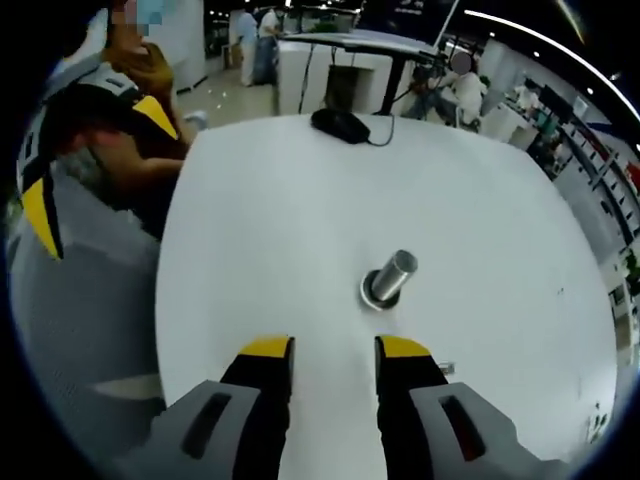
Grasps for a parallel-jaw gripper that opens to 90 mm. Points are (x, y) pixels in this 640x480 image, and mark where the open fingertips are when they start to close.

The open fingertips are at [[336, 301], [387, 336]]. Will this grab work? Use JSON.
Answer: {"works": false, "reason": "misses"}

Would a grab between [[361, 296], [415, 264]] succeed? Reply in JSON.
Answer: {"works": true}

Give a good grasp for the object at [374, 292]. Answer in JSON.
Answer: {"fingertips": [[368, 262], [413, 294]]}

